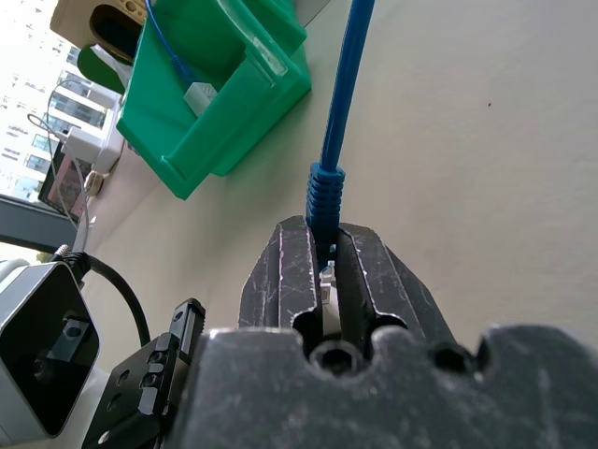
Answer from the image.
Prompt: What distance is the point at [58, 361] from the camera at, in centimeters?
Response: 11.4 centimeters

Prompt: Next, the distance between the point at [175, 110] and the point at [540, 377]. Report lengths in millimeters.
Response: 289 millimeters

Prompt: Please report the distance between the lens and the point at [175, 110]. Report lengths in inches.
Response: 11.2 inches

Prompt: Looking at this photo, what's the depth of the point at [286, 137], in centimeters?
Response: 22.6 centimeters

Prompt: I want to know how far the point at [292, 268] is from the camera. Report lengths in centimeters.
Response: 7.0 centimeters

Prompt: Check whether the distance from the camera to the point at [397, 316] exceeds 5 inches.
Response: Nope

